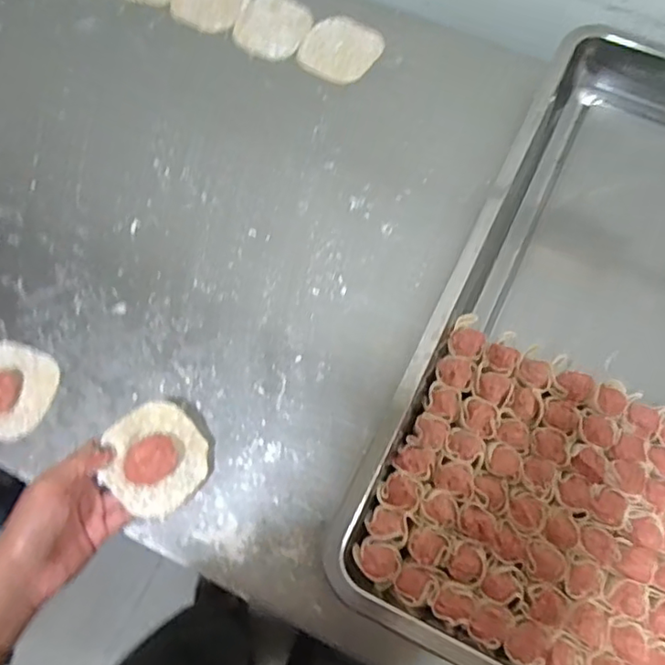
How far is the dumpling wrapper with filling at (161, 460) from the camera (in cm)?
48.0
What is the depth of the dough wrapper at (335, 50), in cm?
65.6
